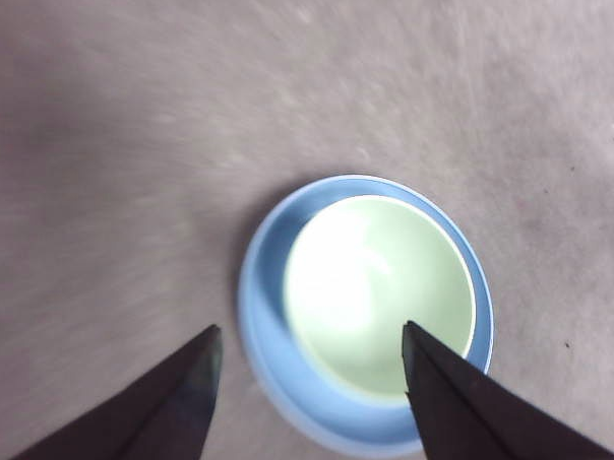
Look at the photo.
### how far the bowl seen at <379, 293> from point <33, 276>
Answer in mm.
about 239mm

### Say the depth of the bowl seen at <379, 293>. Answer in mm.
about 363mm

### How far into the scene is point <496, 57>, counting from the camera in mm?
about 494mm

